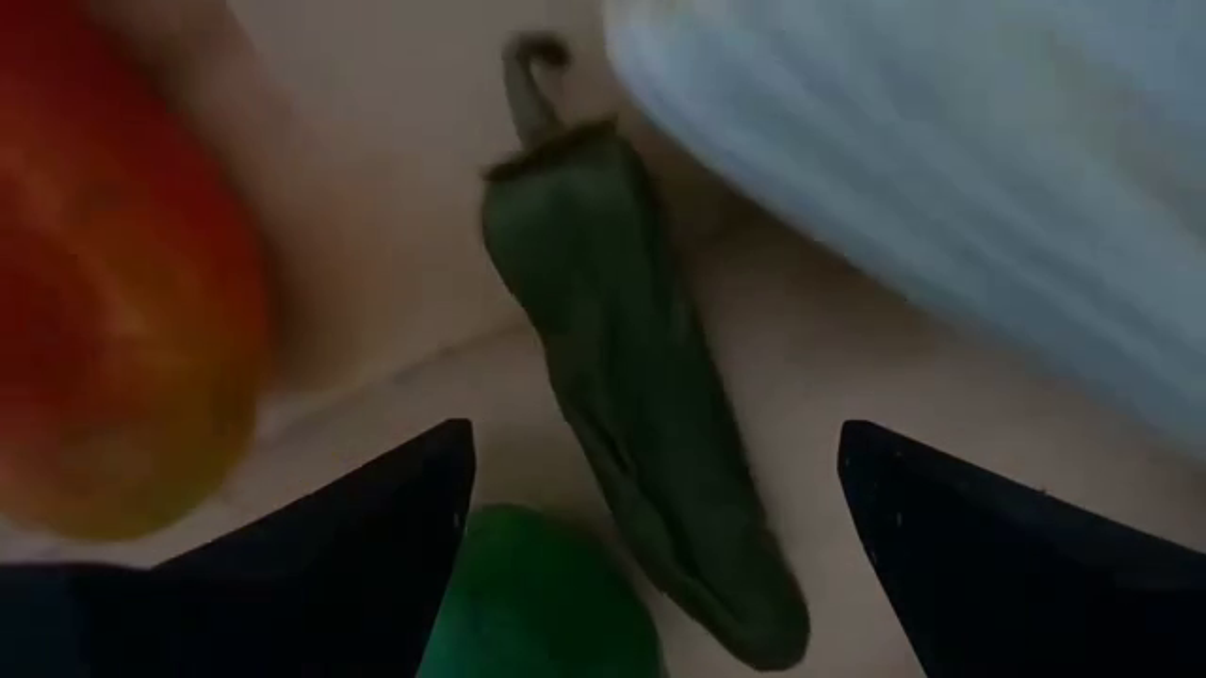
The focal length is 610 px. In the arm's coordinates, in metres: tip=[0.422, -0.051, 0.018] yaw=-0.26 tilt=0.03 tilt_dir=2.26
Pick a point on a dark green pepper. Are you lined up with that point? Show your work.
Dark green pepper: at (641, 407)
Spot straight below the gripper: (661, 431)
Error right in the image: about -0.003 m
Error up in the image: about 0.005 m
Image right, in the arm's axes = (cos(yaw), sin(yaw)) = (cos(-0.26), sin(-0.26)) = (0.966, -0.257)
Image up, in the arm's axes = (-sin(yaw), cos(yaw)) = (0.257, 0.966)
Move = error right * image right + error up * image up = -0.003 * (0.966, -0.257) + 0.005 * (0.257, 0.966) = (-0.002, 0.006) m
Goal = tip + move = (0.422, -0.051) + (-0.002, 0.006) = (0.420, -0.045) m
Distance to move = sqrt((-0.002)^2 + 0.006^2) = 0.006 m
Lined up (within 0.02 m)? 0.006 < 0.02, so yes
